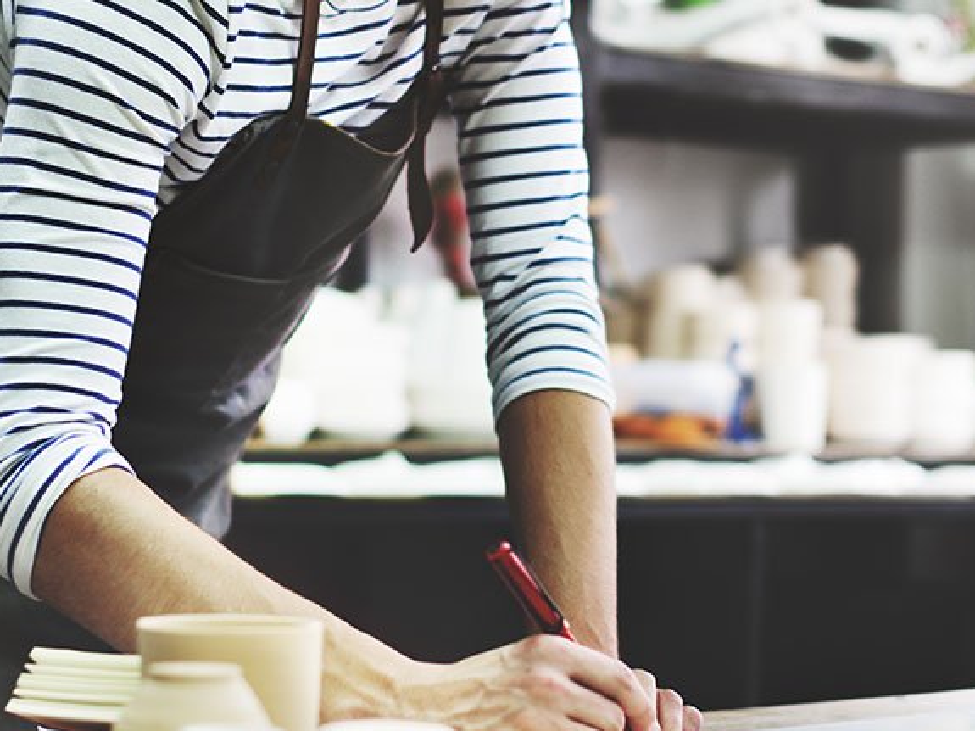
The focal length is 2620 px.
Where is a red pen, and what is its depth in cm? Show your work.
Pixel: (528, 591)
Opposite edges: (492, 545), (570, 640)
Size in pixels = sqrt((570 - 492)^2 + (640 - 545)^2) = 123 px
True size: about 7.3 cm
Depth = focal length * true size / size in pixels = 2620 * 7.3 / 123 = 155.5 cm
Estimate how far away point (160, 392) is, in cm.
210.8
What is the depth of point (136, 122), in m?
1.658
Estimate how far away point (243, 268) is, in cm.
202.5
